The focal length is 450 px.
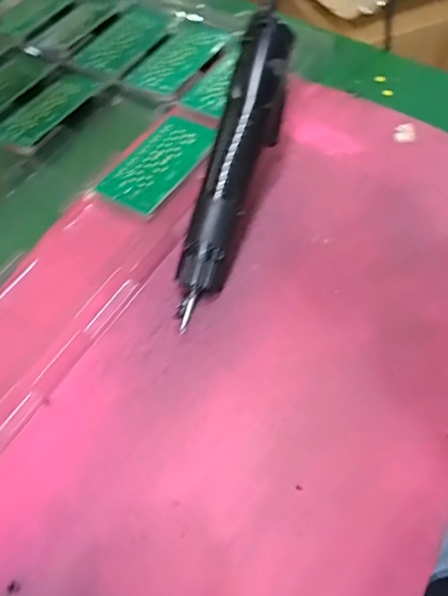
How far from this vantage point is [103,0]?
1.667ft

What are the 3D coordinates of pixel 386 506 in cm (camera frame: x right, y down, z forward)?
(9.1, 11.8, 25.3)

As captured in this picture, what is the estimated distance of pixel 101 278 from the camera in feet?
1.11

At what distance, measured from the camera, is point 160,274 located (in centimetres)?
33.5

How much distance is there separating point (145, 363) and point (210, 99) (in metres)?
0.25

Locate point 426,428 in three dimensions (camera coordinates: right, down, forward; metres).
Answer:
(0.122, 0.079, 0.271)

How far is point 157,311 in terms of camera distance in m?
0.33

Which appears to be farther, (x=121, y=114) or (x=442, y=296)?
(x=121, y=114)

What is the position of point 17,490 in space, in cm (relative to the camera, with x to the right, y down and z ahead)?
(-12.5, 11.7, 27.4)

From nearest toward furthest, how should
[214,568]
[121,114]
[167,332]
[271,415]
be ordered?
1. [214,568]
2. [271,415]
3. [167,332]
4. [121,114]

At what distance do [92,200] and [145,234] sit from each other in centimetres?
6.0

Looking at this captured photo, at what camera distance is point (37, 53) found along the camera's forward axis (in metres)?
0.47

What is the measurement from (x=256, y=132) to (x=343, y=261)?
0.11 metres

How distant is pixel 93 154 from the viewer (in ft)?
1.28

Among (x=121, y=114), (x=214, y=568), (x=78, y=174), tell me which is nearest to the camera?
(x=214, y=568)

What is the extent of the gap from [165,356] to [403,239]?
0.19m

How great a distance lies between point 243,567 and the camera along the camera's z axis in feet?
0.81

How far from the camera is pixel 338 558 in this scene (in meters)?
0.25

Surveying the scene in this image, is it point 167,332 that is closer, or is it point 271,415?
point 271,415

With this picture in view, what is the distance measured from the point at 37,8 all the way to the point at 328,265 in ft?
1.53

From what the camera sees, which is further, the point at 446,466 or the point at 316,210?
the point at 316,210

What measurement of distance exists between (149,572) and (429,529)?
0.514ft

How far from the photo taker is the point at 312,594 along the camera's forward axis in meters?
0.24
